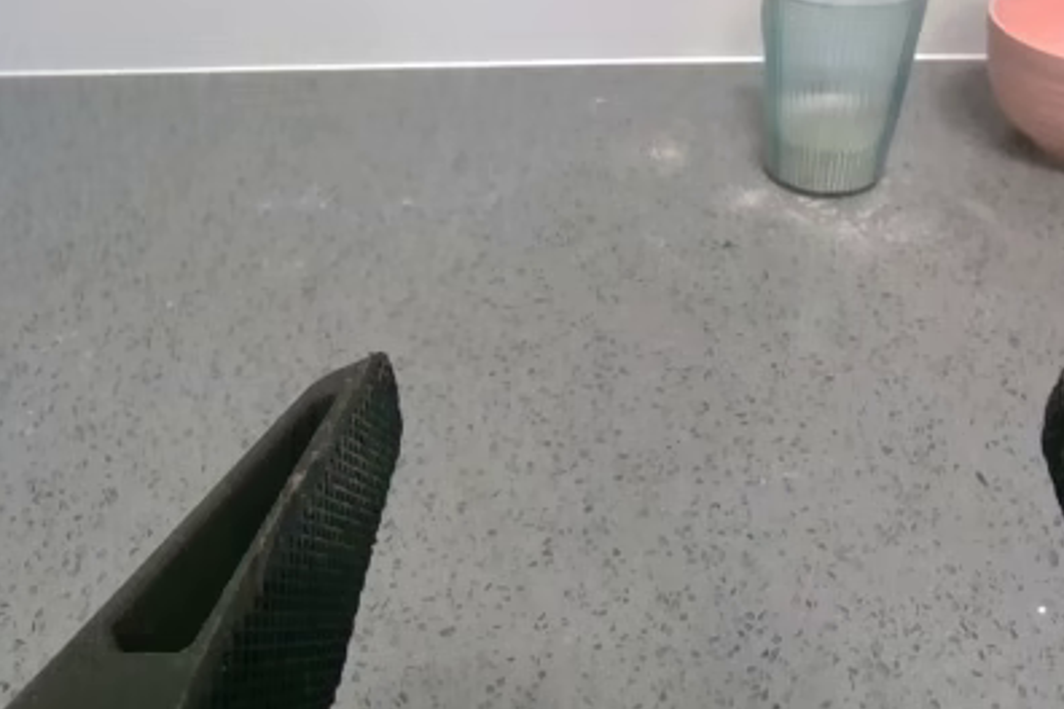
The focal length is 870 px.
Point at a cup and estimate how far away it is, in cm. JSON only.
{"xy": [845, 68], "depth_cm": 43.7}
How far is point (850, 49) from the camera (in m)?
0.43
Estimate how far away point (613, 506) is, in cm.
33.9
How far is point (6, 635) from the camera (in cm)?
30.5
